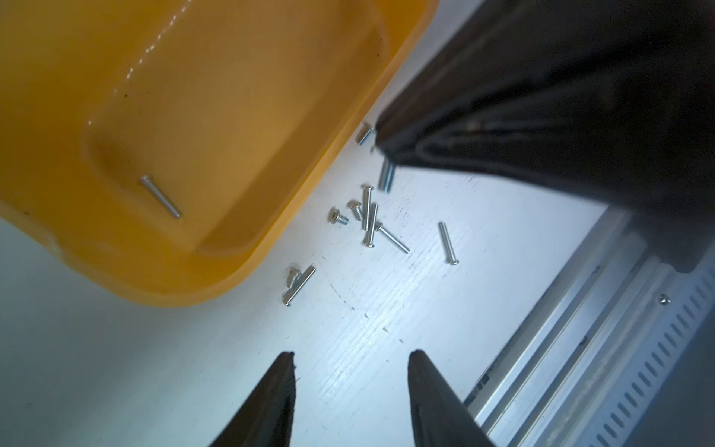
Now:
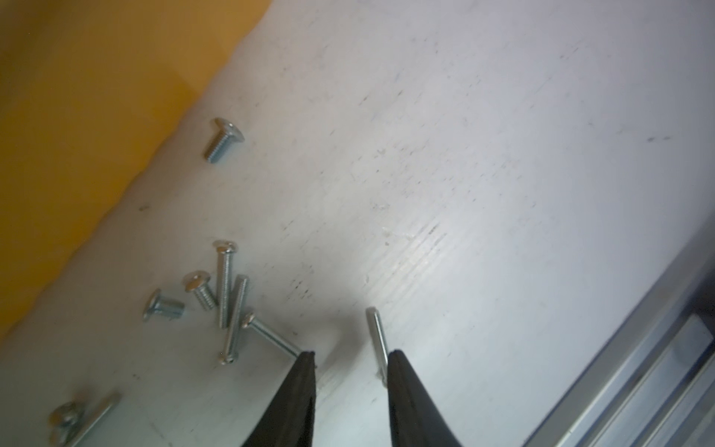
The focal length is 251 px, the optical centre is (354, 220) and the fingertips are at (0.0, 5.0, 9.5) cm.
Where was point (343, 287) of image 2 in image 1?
[425, 211]
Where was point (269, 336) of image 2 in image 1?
[388, 236]
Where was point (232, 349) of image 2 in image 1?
[372, 241]
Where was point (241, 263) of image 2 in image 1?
[374, 197]
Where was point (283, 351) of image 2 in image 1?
[395, 245]
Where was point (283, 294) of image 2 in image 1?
[394, 214]
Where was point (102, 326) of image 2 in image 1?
[307, 229]
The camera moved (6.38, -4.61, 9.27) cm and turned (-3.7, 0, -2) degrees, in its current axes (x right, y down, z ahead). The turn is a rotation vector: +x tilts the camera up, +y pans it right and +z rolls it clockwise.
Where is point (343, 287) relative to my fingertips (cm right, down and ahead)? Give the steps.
In image 1: (425, 211)
Lens distortion: small
With the camera's turn undone = (425, 211) rotated by (3.7, 0, 2) degrees = (426, 197)
Shift in y = 197 − 287 = -90 px
Pixels from centre = 197 − 220 = -23 px
Depth = (focal length × move down − pixels from centre × move ahead) / shift = (251 × (-4.61) − (-23) × 9.27) / (-90) = (-1157.11 − (-213.21)) / (-90) = -943.9 / (-90) = 10.5 cm
Right of the camera ≈ -0.4 cm
Down from the camera ≈ 2.6 cm
Offset = (right, down, depth) − fingertips = (-0.4, 2.6, 10.5) − (0.0, 5.0, 9.5) = (-0.4, -2.4, 1.0) cm
If I closed now, would that point be between the fingertips? no
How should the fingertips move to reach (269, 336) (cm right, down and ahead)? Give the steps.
In image 1: (388, 236)
Lens distortion: small
With the camera's turn undone = (388, 236) rotated by (3.7, 0, 2) degrees = (388, 221)
Shift in x = 388 − 269 = 119 px
Pixels from centre = 388 − 354 = 34 px
Depth = (focal length × move right − pixels from centre × move ahead) / shift = (251 × 6.38 − 34 × 9.27) / 119 = (1601.38 − 315.18) / 119 = 1286.2 / 119 = 10.8 cm
Right of the camera ≈ -3.7 cm
Down from the camera ≈ 4.7 cm
Offset = (right, down, depth) − fingertips = (-3.7, 4.7, 10.8) − (0.0, 5.0, 9.5) = (-3.7, -0.3, 1.3) cm
If I closed now, would that point be between the fingertips? maybe
